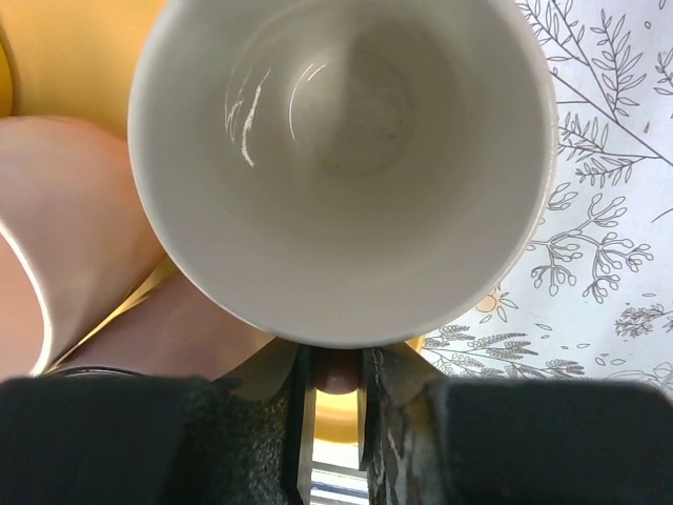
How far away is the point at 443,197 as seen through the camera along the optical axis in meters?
0.104

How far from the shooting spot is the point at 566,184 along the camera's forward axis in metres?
0.178

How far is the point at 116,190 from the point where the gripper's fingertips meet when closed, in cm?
9.4

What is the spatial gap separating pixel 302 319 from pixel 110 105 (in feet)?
0.504

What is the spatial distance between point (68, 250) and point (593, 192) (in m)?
0.204

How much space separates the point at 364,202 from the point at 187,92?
0.060 meters

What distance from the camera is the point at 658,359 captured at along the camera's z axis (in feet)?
0.685

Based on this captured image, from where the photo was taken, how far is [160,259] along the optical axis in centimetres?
19.6

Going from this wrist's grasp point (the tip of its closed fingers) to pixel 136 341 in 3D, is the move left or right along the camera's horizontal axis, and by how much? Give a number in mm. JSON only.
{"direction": "left", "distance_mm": 71}

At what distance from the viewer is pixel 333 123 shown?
0.145 meters

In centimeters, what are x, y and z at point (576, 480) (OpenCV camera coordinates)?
(1.6, 1.6, 2.8)

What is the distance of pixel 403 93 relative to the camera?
0.133 meters

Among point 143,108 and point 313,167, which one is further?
point 313,167

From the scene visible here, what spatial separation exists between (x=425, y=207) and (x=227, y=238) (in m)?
0.051

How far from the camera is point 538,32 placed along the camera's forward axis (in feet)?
0.514

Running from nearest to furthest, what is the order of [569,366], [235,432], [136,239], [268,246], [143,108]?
[235,432]
[143,108]
[268,246]
[136,239]
[569,366]

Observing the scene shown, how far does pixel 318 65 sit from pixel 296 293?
8.0 cm

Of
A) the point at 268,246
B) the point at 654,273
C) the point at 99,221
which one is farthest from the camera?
the point at 654,273

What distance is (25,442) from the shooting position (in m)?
0.030

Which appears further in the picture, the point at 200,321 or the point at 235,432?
the point at 200,321

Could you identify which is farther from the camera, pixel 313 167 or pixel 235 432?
pixel 313 167

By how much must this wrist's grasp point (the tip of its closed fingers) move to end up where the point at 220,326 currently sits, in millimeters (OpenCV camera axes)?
(-46, 8, 11)

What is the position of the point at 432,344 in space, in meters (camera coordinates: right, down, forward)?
(0.049, 0.046, 0.219)

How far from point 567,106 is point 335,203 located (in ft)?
0.361

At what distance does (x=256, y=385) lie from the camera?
0.074 meters

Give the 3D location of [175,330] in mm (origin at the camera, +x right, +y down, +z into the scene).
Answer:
(-61, 27, 153)

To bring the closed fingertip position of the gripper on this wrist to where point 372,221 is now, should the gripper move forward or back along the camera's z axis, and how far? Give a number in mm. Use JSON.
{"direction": "back", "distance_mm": 32}
